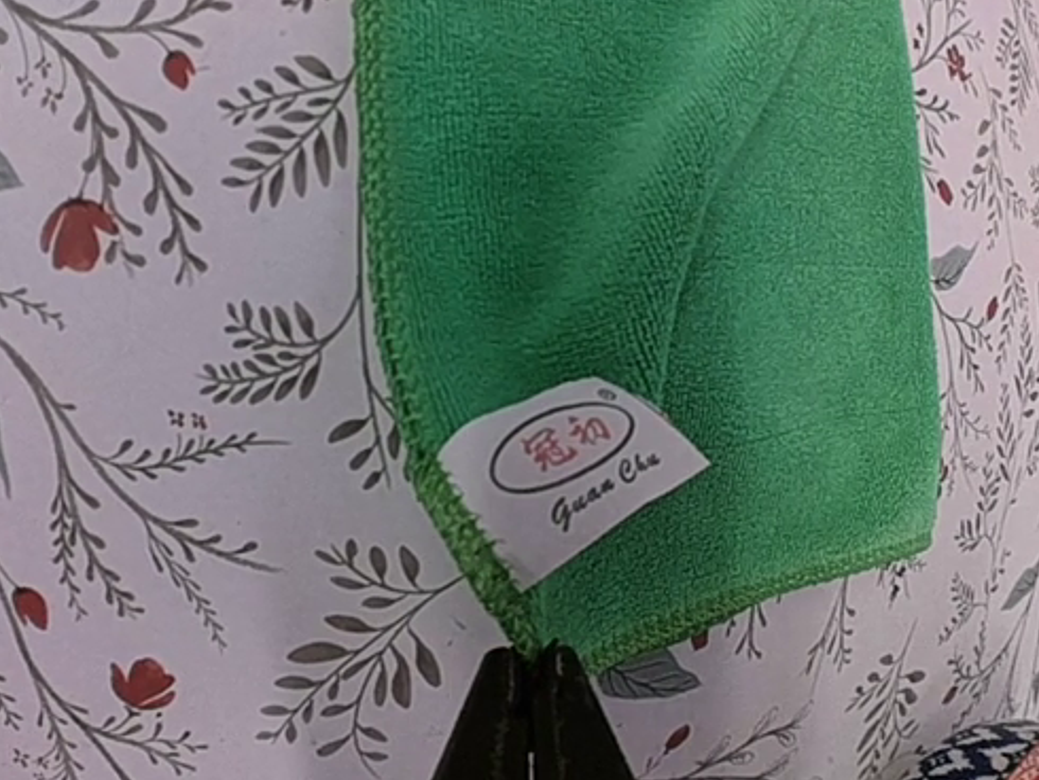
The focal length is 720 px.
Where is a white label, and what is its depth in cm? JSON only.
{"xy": [552, 469], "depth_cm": 11.6}
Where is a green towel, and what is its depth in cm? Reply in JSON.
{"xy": [641, 181], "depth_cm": 13.5}
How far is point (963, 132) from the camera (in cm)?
20.5
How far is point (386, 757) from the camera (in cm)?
12.7
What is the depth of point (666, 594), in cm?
14.0
